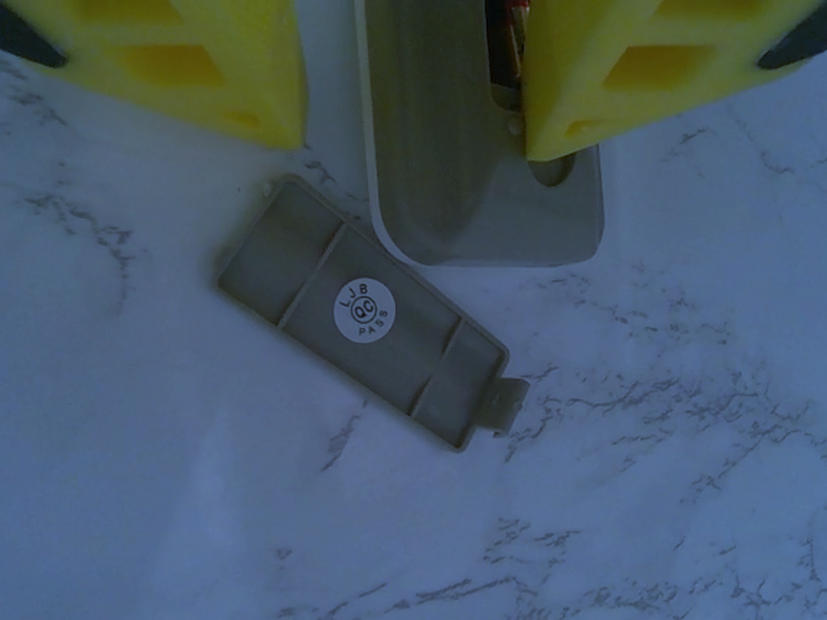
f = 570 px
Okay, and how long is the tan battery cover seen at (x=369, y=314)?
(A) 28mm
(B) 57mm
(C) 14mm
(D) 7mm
(B)
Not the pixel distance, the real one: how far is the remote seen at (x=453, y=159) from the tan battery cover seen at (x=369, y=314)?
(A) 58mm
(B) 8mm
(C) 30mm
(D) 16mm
(C)
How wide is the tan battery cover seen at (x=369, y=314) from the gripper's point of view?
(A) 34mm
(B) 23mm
(B)
